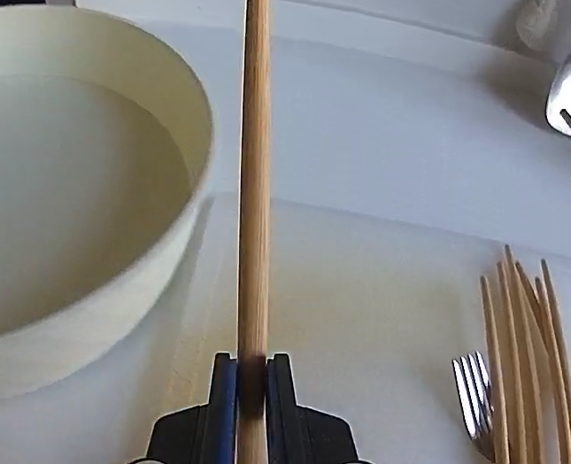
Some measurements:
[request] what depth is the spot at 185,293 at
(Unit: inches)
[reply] approximately 11.4 inches
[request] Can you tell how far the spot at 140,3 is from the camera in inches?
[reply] approximately 19.4 inches
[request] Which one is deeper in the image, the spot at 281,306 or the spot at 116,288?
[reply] the spot at 281,306
